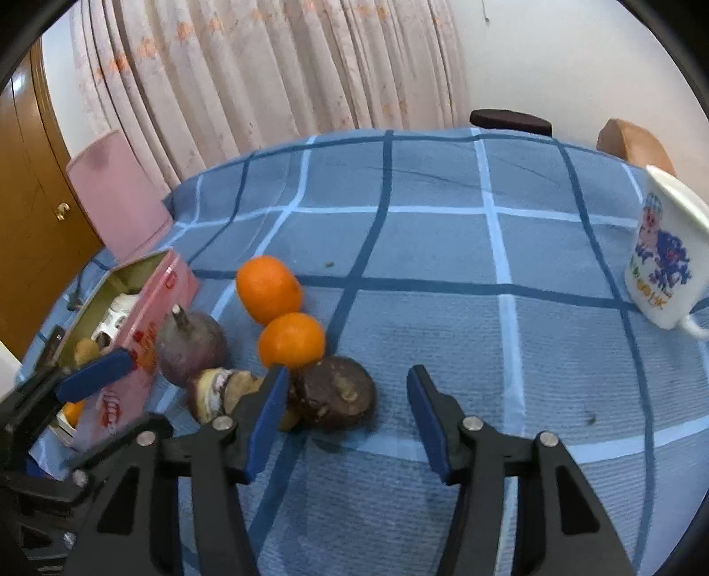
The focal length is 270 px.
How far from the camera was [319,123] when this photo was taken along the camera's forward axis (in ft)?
3.737

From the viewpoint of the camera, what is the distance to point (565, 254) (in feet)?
0.530

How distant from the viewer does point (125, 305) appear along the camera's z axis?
25.6 centimetres

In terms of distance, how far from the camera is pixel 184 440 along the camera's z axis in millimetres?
68

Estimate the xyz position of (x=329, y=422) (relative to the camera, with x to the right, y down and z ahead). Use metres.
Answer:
(-0.007, 0.051, 0.110)

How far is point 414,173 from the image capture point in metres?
0.257

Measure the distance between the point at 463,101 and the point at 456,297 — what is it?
239.1 cm

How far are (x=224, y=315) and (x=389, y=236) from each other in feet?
0.489

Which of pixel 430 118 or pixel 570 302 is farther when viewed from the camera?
pixel 430 118

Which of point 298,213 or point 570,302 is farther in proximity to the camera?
point 298,213

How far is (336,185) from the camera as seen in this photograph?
0.285 m

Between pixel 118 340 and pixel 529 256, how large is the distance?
0.310m

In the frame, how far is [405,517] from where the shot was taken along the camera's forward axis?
0.087 meters

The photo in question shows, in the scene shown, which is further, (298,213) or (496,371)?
(298,213)

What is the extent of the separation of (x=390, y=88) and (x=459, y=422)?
1783mm

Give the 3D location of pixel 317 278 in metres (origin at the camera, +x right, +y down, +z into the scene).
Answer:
(-0.022, -0.019, 0.204)

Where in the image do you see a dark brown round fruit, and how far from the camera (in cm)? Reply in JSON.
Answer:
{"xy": [339, 395], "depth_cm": 11.3}

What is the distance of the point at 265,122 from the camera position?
3.196ft
